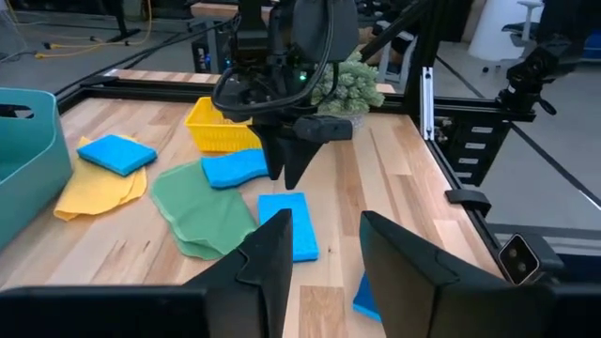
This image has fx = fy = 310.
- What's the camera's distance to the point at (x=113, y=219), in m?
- 0.38 m
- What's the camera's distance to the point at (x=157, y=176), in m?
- 0.46 m
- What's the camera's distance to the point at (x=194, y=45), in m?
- 2.44 m
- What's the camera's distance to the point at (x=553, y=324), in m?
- 0.04 m
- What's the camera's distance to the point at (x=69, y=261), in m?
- 0.33 m
